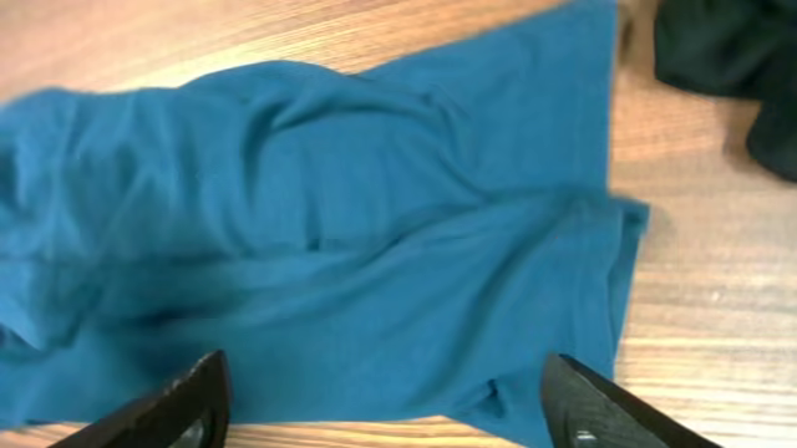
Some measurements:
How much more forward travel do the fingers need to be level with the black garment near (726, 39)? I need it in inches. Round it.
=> 7 inches
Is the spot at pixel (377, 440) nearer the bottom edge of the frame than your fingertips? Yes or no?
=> yes
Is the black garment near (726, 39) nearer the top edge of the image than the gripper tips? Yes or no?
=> yes
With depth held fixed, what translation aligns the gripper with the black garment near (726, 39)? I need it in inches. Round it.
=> right by 8 inches; up by 3 inches
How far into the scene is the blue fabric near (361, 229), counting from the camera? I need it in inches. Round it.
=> 12 inches
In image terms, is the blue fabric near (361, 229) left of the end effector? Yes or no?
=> yes
